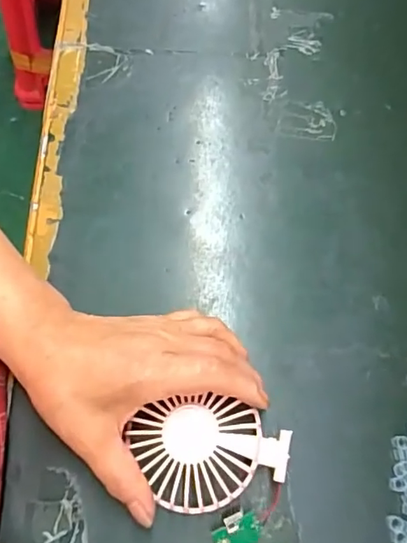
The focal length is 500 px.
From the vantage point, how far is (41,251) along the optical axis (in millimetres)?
395

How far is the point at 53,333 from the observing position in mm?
311

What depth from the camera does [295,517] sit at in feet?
1.11

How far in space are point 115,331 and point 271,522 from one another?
158mm

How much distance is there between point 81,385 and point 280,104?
297mm

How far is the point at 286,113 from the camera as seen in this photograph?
1.455 feet

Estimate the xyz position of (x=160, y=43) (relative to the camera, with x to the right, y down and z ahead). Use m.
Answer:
(-0.041, -0.219, 0.463)

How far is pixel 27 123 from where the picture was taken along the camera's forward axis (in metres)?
1.23

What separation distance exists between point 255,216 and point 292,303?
0.08m

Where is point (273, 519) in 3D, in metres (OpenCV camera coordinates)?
(0.045, 0.156, 0.337)

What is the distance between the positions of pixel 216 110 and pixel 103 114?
0.10 metres

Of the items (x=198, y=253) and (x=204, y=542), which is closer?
(x=204, y=542)

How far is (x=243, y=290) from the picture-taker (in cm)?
38.7

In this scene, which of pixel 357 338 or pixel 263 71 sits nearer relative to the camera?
pixel 357 338

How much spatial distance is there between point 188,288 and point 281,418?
115mm

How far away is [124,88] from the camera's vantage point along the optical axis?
0.45 meters

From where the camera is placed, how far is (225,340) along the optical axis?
338 millimetres

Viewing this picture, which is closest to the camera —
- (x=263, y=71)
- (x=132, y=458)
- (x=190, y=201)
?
(x=132, y=458)

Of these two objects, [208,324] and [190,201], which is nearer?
[208,324]

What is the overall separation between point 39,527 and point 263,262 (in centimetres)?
23.2

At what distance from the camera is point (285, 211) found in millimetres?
406

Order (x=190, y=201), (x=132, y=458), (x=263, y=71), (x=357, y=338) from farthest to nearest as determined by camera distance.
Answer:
1. (x=263, y=71)
2. (x=190, y=201)
3. (x=357, y=338)
4. (x=132, y=458)

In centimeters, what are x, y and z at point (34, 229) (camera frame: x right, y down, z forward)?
(-13.5, -3.5, 40.1)
